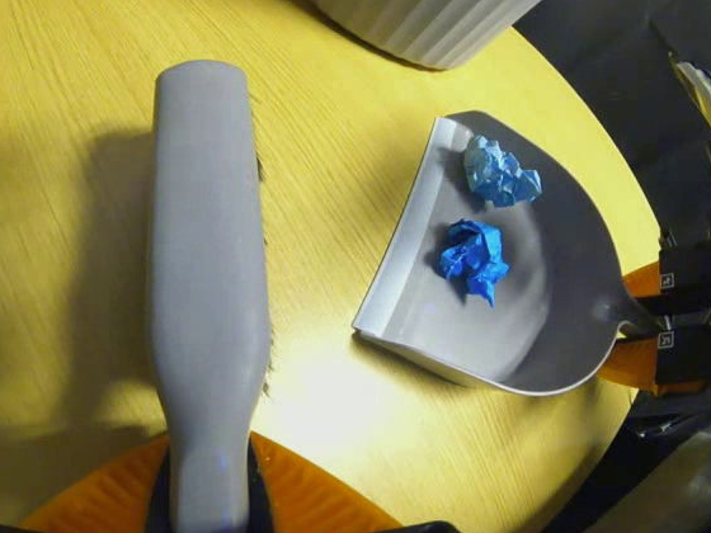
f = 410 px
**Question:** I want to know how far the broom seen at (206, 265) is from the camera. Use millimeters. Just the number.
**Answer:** 110

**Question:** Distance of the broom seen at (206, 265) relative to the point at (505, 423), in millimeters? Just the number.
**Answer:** 254

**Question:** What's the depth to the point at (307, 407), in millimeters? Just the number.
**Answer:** 188

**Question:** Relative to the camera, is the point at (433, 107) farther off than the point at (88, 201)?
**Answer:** yes

